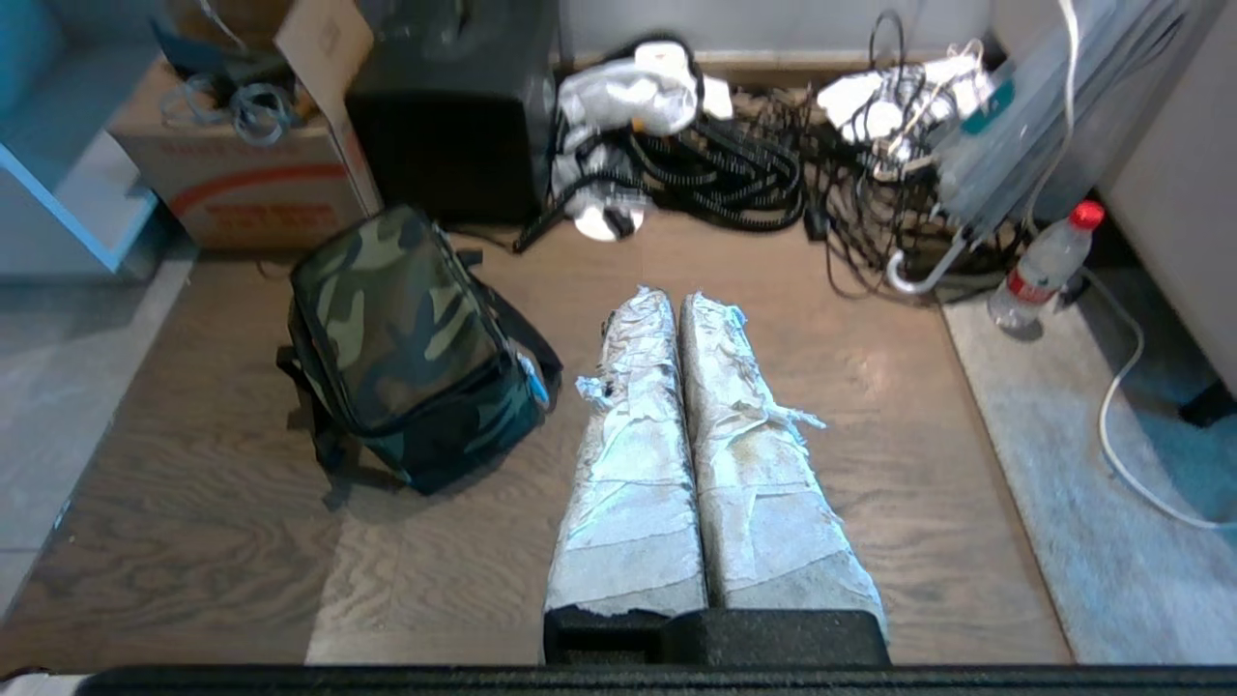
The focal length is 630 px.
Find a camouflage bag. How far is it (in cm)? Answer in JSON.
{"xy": [410, 348], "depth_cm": 70.1}
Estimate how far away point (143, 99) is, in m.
0.86
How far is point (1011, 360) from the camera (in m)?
0.89
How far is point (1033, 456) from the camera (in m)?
0.81
